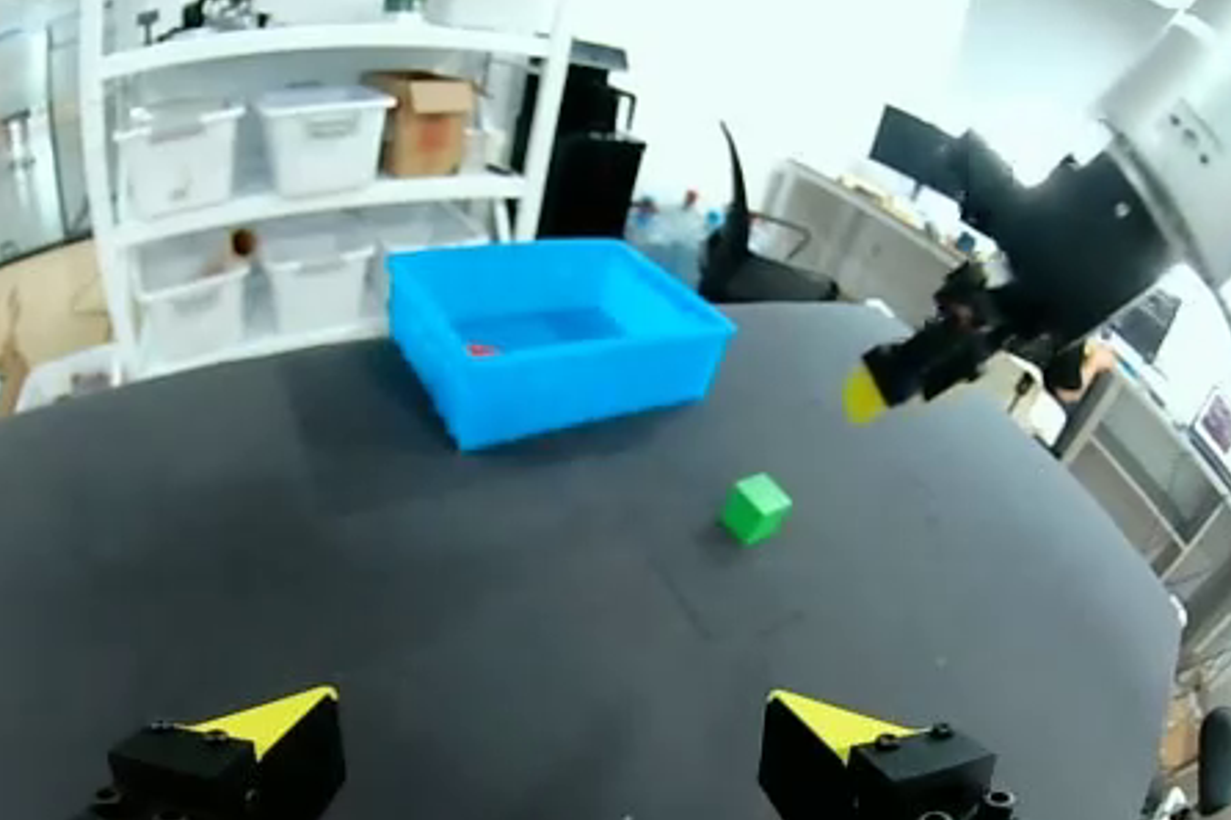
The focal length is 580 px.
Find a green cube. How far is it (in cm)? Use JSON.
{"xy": [754, 509], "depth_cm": 34.8}
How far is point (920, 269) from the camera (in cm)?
227.8
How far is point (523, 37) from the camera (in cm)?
112.4
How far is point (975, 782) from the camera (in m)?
0.060
